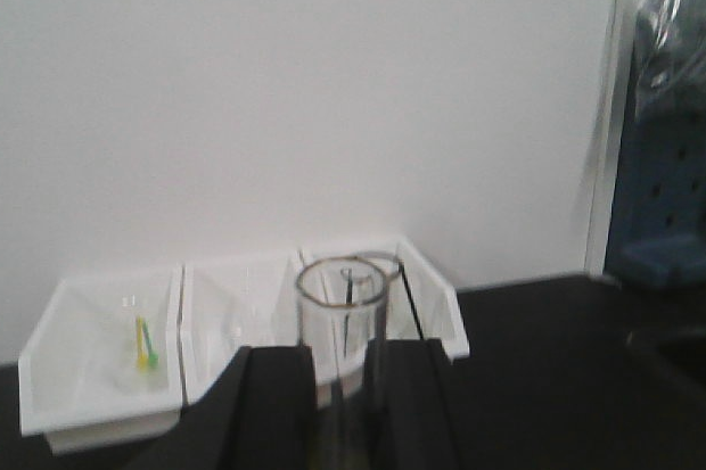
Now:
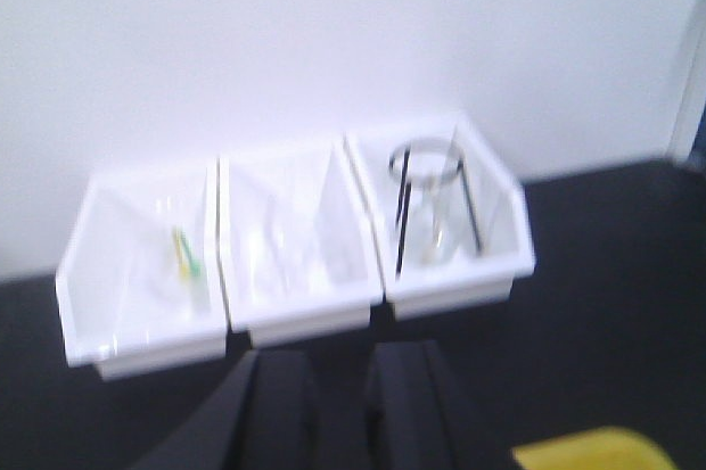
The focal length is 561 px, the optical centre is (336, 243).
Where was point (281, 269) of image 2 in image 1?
hidden
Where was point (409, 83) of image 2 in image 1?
[357, 201]
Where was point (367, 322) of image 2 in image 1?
hidden
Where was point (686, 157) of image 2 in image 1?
[599, 274]
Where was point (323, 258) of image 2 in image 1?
hidden
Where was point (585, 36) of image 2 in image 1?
[503, 170]
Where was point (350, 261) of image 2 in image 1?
hidden
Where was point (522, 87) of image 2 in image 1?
[453, 209]
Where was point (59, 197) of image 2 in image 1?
[29, 291]
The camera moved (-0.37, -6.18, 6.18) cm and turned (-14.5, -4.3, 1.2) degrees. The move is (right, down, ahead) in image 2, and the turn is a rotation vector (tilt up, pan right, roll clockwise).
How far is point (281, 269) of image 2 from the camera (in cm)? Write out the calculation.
In image 1: hidden, so can't triangulate
Depth by eye ≈ 68.5 cm
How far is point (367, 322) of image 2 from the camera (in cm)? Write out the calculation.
In image 1: hidden, so can't triangulate
Depth by eye ≈ 60.9 cm
